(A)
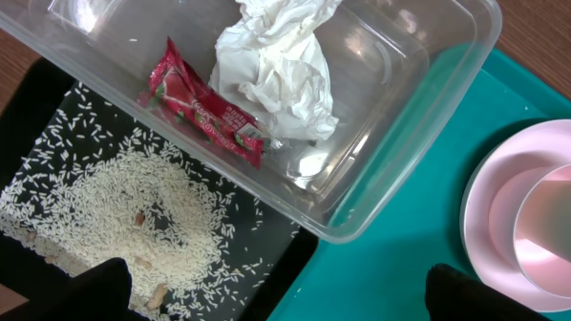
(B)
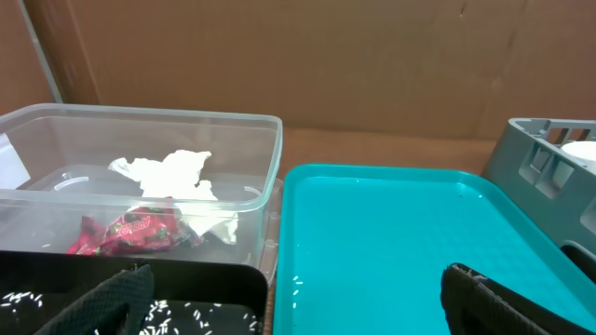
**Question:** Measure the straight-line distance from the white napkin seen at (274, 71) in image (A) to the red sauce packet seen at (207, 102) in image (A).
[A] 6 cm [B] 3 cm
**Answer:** A

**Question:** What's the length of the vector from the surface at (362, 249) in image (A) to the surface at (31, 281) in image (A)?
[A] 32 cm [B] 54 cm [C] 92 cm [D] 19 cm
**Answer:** A

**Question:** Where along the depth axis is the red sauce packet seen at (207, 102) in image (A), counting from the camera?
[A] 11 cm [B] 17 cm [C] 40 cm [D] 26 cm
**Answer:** D

